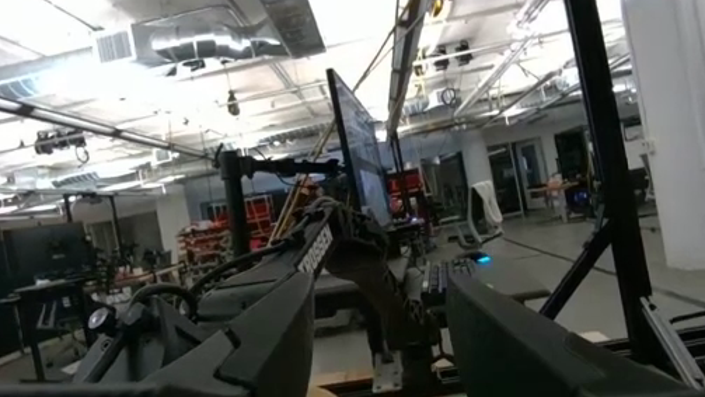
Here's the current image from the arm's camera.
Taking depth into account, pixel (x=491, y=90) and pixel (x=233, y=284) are 5.67 m apart.
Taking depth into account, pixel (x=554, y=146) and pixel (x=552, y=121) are 0.31 m apart.
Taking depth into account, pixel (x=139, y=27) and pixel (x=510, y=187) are 4.32 m apart.
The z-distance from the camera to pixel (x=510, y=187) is 5.59 m.
